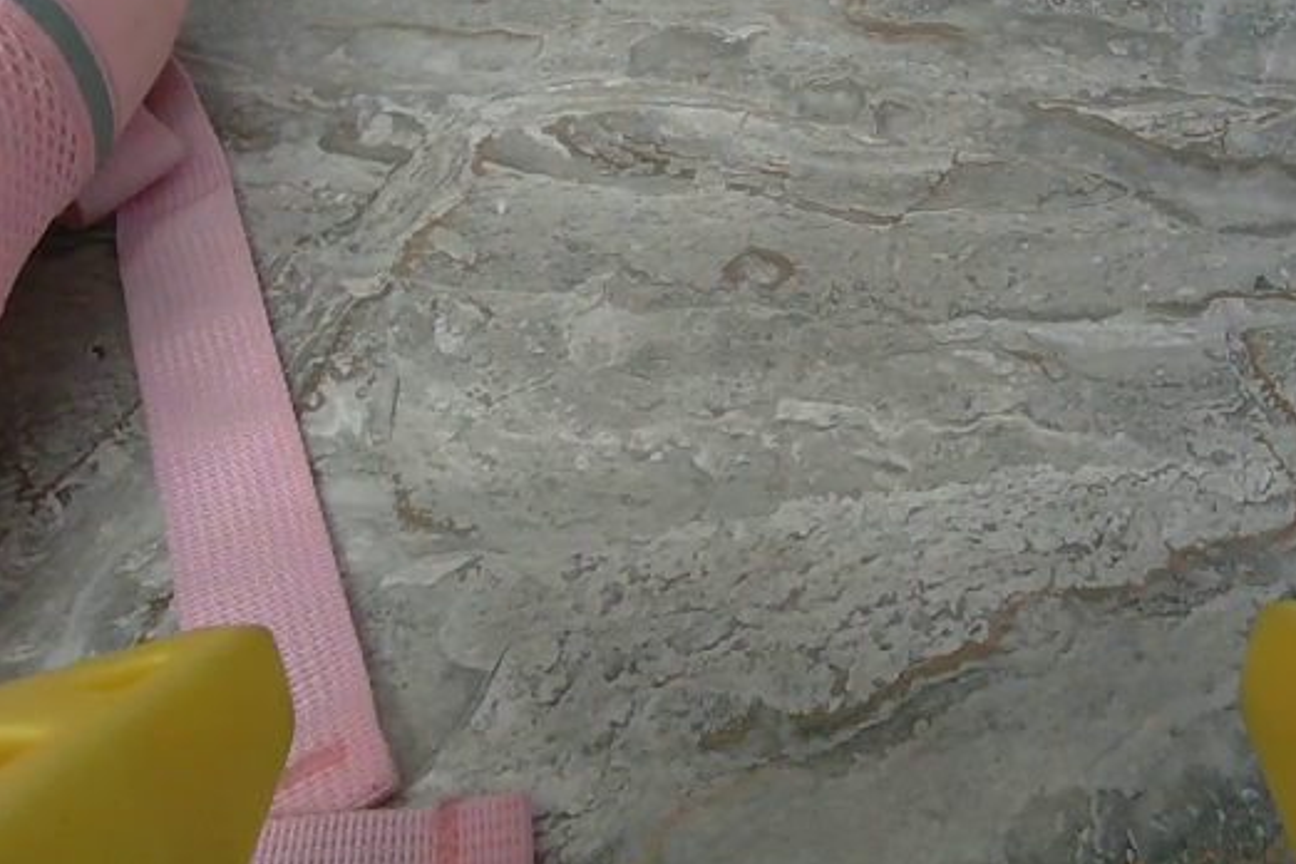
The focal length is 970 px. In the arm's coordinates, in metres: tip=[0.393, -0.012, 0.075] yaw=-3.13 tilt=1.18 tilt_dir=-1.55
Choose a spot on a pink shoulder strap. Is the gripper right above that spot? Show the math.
Pink shoulder strap: at (80, 117)
Going straight down, the gripper lands at: (776, 822)
Error right in the image ≈ -0.127 m
Error up in the image ≈ 0.111 m
Image right, in the arm's axes = (cos(yaw), sin(yaw)) = (cos(-3.13), sin(-3.13)) = (-1.000, -0.012)
Image up, in the arm's axes = (-sin(yaw), cos(yaw)) = (0.012, -1.000)
Move = error right × image right + error up × image up = -0.127 × (-1.000, -0.012) + 0.111 × (0.012, -1.000) = (0.128, -0.109) m
Goal = tip + move = (0.393, -0.012) + (0.128, -0.109) = (0.521, -0.121) m
Distance to move = √(0.128² + (-0.109)²) = 0.168 m
Lined up (within 0.02 m)? 0.168 ≥ 0.02, so no
